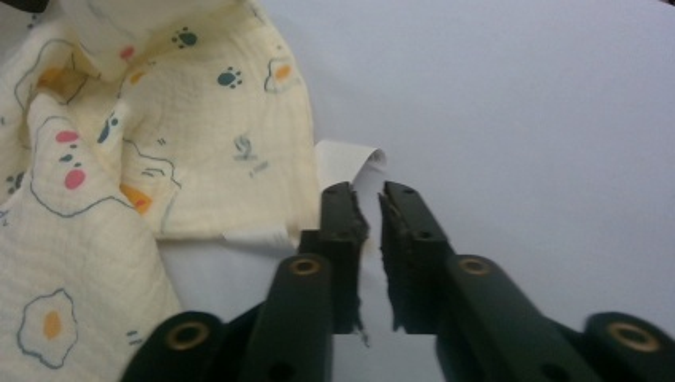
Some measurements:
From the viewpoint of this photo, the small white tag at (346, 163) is 17.4 centimetres away.
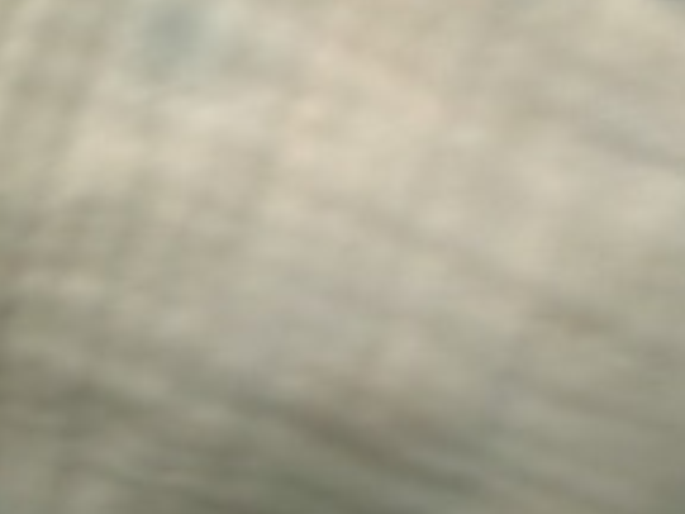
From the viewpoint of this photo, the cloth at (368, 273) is 15.8 centimetres away.
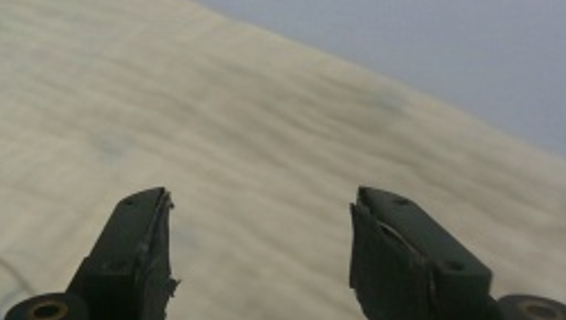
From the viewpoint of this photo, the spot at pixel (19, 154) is 18.1 centimetres away.
